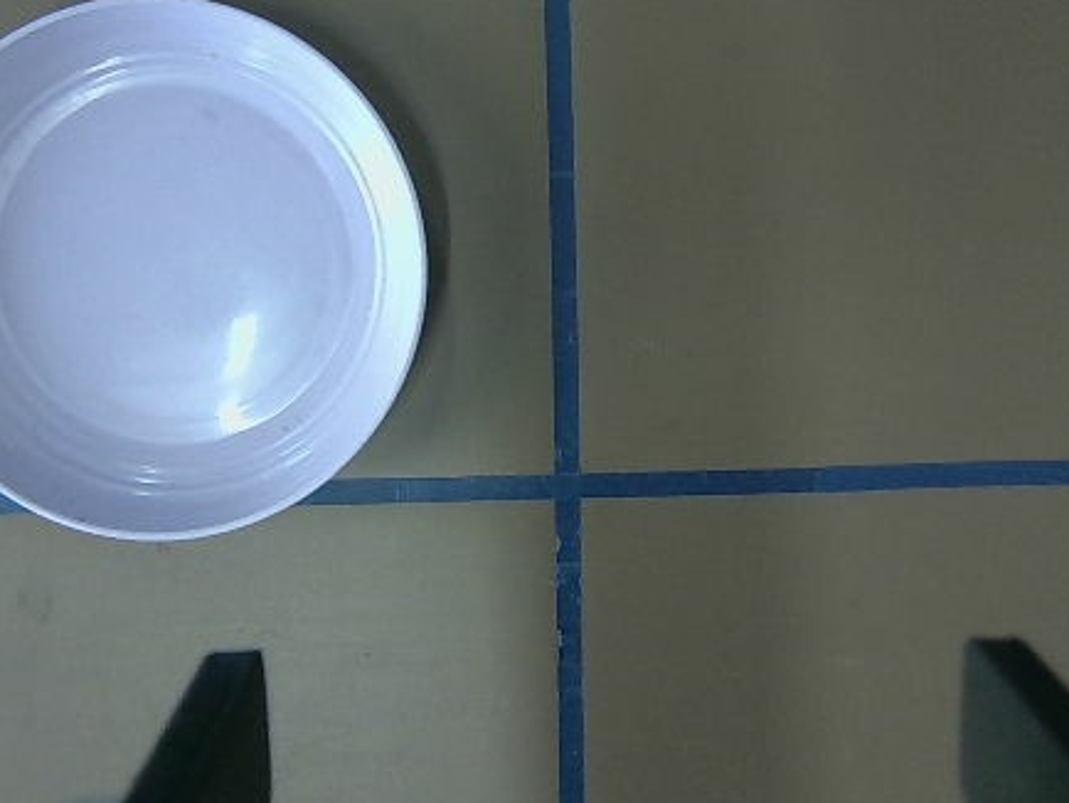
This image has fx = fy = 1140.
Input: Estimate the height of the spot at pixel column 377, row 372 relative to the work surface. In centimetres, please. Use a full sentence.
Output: The spot at pixel column 377, row 372 is 1.5 cm above the work surface.
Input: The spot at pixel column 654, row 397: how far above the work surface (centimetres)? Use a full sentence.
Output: Relative to the work surface, the height of the spot at pixel column 654, row 397 is 0.0 cm.
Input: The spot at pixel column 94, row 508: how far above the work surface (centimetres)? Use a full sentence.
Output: Measured up from the work surface, the spot at pixel column 94, row 508 is at 2.2 cm.
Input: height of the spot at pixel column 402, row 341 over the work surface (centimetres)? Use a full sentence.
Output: Measured up from the work surface, the spot at pixel column 402, row 341 is at 1.8 cm.
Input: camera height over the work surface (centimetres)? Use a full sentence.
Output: The lens's height over the work surface is 44.2 cm.
